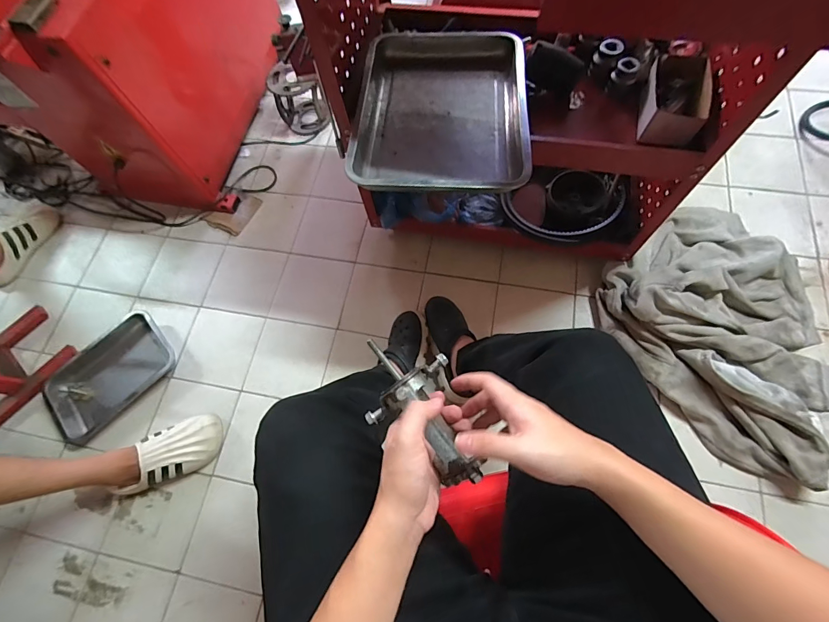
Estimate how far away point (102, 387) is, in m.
0.950
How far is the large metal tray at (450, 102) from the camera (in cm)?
66.6
